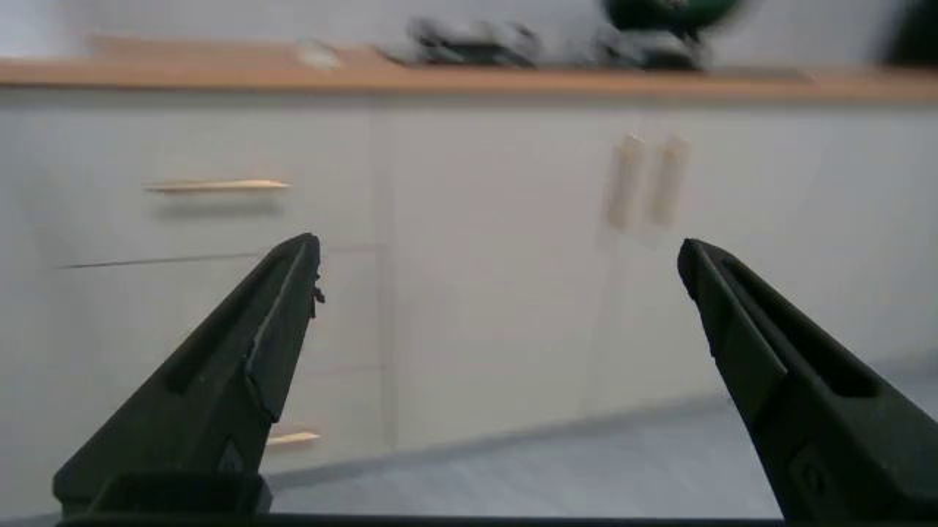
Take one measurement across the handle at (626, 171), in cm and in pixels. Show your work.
True size: about 17.6 cm
Opposite edges: (614, 229), (634, 134)
Size in the image = sqrt((634 - 614)^2 + (229 - 134)^2) = 97 px
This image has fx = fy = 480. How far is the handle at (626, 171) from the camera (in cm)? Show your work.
Distance = focal length * true size / size in the image = 480 * 17.6 / 97 = 87.1 cm
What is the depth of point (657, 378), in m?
1.180
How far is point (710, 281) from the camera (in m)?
0.115
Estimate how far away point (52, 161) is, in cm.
57.3
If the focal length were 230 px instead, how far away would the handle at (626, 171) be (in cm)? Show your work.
Distance = focal length * true size / size in the image = 230 * 17.6 / 97 = 41.7 cm
